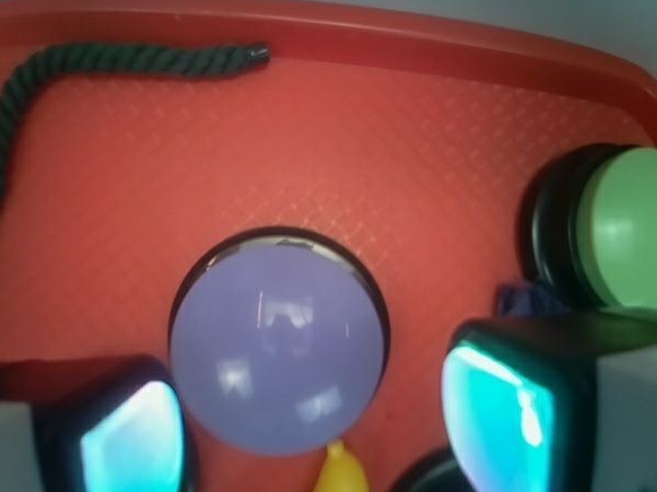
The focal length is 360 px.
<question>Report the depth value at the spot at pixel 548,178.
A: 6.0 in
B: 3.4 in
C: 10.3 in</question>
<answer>A</answer>
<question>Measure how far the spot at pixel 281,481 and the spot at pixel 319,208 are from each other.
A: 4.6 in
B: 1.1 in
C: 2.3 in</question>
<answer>A</answer>
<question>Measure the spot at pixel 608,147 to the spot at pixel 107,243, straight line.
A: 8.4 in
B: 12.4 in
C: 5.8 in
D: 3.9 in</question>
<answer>A</answer>
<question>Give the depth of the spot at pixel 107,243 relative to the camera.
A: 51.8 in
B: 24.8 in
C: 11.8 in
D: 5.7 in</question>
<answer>D</answer>
